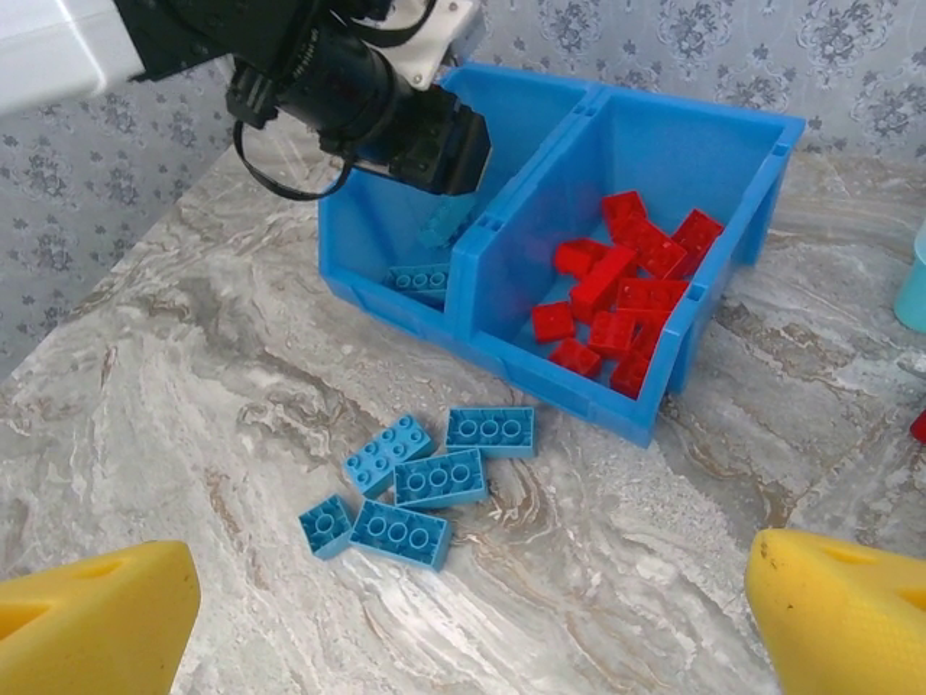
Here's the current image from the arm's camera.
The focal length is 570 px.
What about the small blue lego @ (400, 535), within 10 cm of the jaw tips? No
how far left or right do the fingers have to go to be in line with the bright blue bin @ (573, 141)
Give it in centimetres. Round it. About 8 cm to the right, I think.
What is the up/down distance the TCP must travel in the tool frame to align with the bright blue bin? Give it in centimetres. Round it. Jog 3 cm up.
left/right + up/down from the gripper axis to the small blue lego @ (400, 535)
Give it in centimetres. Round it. It's 5 cm to the left and 21 cm down in the gripper's frame.
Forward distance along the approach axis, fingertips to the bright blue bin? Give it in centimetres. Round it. I'd say 38 cm.
